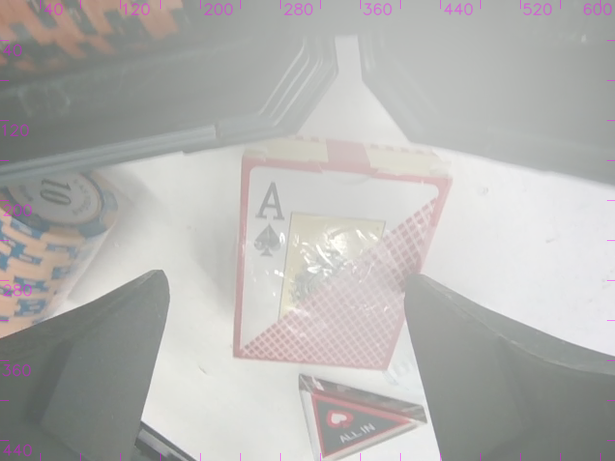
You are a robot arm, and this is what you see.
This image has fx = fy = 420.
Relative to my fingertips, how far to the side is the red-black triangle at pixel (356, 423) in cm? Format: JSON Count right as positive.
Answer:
{"right_cm": 3.6}
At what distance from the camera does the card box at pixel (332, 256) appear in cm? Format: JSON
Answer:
{"answer_cm": 14.5}
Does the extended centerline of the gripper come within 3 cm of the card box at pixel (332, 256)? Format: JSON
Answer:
{"answer": true}
